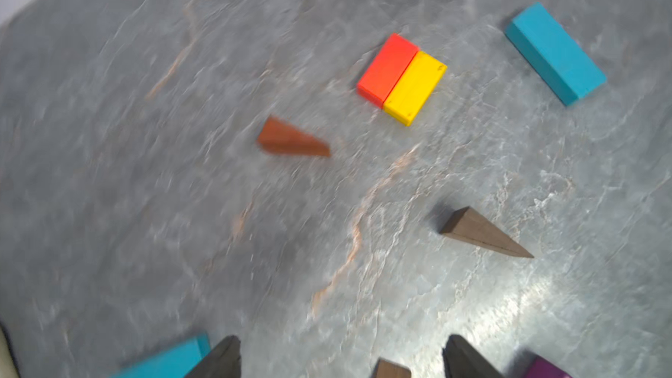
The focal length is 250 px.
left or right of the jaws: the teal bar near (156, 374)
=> left
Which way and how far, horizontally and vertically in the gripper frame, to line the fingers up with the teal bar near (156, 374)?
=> 15.8 centimeters to the left, 13.1 centimeters down
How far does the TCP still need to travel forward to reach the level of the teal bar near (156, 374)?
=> 7.1 centimeters
